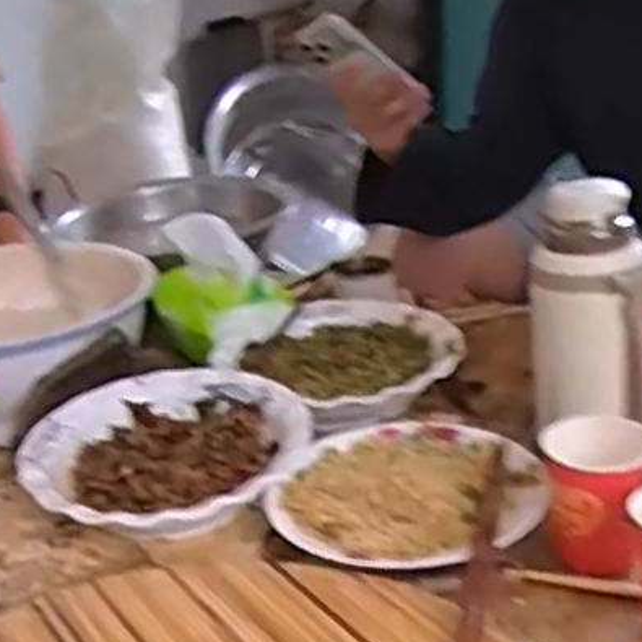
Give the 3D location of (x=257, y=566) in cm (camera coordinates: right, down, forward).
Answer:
(-4.4, 16.9, 70.2)

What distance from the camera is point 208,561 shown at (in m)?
0.699

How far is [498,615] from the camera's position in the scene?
2.082ft

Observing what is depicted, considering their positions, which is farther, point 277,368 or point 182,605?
point 277,368

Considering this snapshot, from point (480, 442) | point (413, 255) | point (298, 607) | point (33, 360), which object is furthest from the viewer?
point (413, 255)

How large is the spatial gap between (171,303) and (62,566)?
367 millimetres

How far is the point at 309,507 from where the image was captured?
0.715 m

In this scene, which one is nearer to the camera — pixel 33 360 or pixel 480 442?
pixel 480 442

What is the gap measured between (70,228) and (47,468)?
58.5cm

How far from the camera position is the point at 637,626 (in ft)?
2.044

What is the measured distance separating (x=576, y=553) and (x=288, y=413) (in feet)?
0.791

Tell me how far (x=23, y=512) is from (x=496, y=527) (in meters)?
0.363

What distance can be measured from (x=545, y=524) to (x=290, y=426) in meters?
0.206

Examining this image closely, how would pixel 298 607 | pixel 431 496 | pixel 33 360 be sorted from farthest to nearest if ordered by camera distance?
pixel 33 360 > pixel 431 496 > pixel 298 607

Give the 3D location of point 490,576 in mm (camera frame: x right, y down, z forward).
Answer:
(108, 164, 664)

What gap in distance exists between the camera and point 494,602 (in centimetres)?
64.7

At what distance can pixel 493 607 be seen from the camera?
64.2 centimetres

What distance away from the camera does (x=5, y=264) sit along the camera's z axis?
1103 millimetres

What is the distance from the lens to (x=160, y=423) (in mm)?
872

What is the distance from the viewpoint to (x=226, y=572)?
686 mm

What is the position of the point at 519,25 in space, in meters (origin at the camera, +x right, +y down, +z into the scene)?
(0.277, -0.414, 1.494)

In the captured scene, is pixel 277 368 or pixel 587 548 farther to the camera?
pixel 277 368
